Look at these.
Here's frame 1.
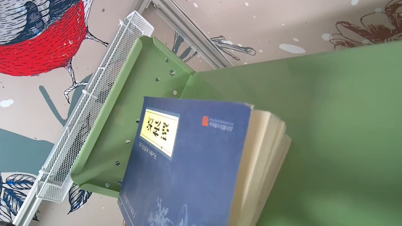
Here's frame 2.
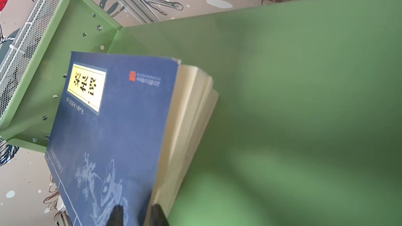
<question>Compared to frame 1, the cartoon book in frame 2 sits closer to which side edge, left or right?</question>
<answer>left</answer>
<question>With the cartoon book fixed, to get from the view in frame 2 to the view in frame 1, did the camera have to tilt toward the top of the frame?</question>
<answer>yes</answer>
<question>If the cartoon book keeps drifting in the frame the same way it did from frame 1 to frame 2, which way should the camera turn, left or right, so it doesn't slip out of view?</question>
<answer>left</answer>
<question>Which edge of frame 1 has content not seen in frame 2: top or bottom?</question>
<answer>top</answer>
